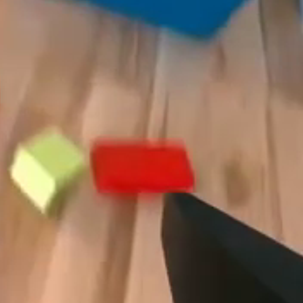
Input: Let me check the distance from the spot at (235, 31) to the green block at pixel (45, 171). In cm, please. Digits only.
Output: 25.4
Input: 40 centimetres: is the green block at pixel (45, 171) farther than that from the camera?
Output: no
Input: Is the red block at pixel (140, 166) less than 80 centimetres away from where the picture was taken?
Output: yes
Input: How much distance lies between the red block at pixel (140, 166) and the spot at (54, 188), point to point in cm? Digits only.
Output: 6.7
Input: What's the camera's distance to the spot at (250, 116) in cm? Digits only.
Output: 43.0
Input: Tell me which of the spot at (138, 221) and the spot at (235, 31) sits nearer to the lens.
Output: spot at (138, 221)
